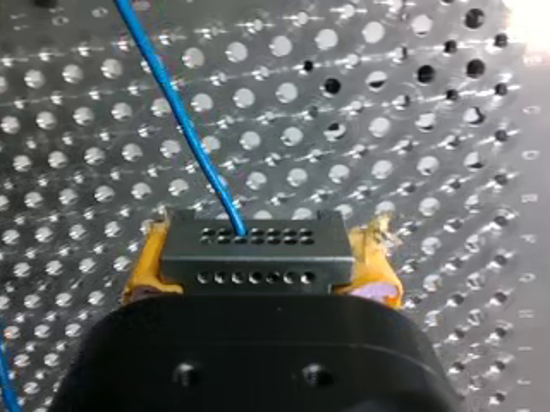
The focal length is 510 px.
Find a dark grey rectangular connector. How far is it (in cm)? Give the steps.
Pixel: (293, 254)
Endpoints: (164, 252), (351, 252)
Size in the image = 351 - 164 = 187 px
Actual size ≈ 4.4 cm
Depth = focal length × actual size / size in the image = 510 × 4.4 / 187 = 12.0 cm
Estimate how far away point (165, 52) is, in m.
0.234
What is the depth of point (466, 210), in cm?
23.9
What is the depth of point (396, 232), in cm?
24.8
